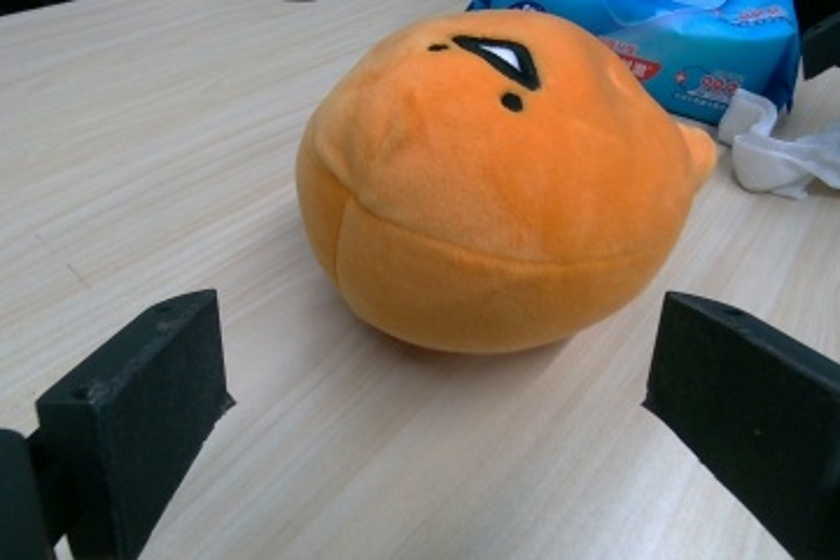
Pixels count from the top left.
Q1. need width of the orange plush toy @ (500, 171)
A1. Approx. 10.4 centimeters

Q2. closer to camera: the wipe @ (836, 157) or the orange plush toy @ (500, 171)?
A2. The orange plush toy

